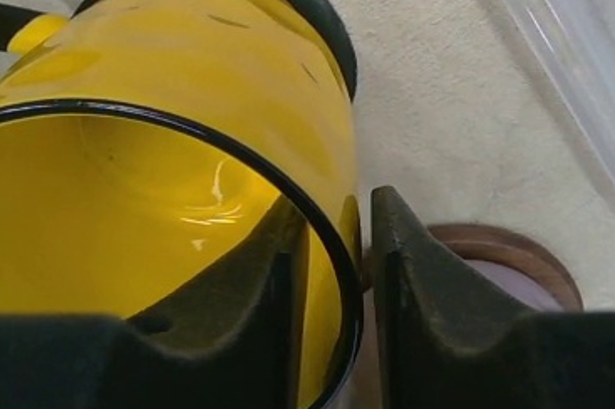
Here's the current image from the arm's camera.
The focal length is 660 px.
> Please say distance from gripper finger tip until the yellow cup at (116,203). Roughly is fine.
Approx. 74 mm.
